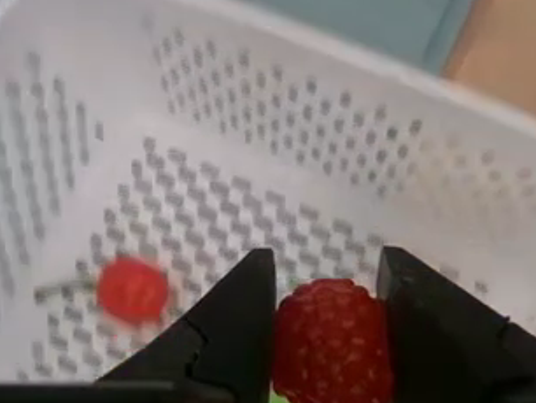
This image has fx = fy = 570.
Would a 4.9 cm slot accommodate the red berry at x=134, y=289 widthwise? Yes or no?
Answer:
yes
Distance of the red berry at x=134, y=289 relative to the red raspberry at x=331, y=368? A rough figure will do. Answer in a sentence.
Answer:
The distance is about 12 cm.
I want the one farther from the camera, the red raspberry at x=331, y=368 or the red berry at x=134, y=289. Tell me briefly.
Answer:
Farther: the red berry
